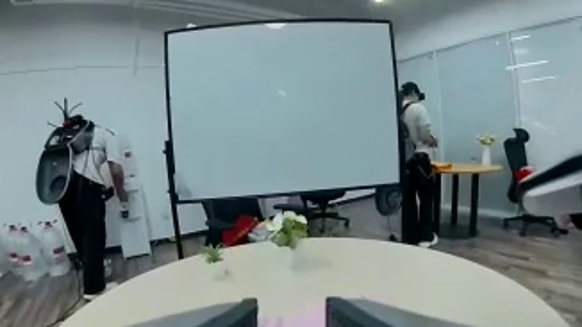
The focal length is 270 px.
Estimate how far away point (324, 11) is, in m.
3.893
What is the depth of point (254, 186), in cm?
133.4
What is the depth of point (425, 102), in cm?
376.4
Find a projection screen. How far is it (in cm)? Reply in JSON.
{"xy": [279, 117], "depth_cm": 131.3}
